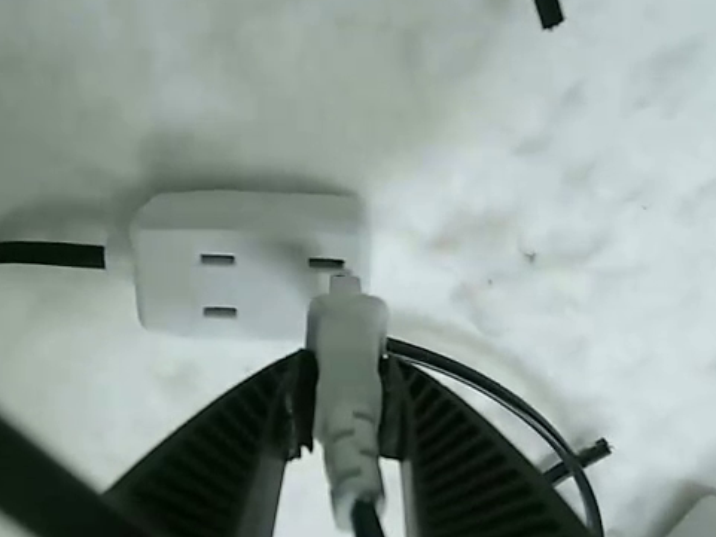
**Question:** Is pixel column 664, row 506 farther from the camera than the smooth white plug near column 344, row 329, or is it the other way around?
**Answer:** pixel column 664, row 506

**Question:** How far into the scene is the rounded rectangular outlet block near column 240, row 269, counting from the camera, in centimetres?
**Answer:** 13.7 centimetres

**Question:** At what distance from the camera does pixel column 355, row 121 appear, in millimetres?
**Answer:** 143 millimetres

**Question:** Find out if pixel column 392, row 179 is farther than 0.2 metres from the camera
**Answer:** nope

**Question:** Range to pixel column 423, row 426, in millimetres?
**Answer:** 111 millimetres

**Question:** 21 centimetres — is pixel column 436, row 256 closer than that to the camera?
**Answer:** yep

